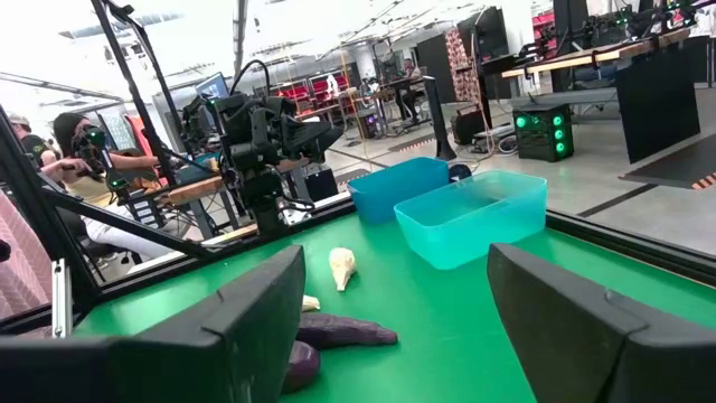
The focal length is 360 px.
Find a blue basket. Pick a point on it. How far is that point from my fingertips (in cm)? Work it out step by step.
Where the fingertips would meet: pixel (393, 264), depth ≈ 10.9 cm
Blue basket: pixel (486, 211), depth ≈ 45.4 cm
Ahead = object depth - fingertip depth = 45.4 - 10.9 = 34.5 cm
Right of the fingertips ≈ 15.0 cm
Down from the fingertips ≈ -0.8 cm
Total distance = √(ahead² + right² + down²) = √(34.5² + 15.0² + (-0.8)²) = 37.6 cm
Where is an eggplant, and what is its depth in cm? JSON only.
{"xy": [327, 330], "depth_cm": 37.9}
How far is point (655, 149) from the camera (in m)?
2.869
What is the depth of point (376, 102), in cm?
469.4
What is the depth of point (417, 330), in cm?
36.9
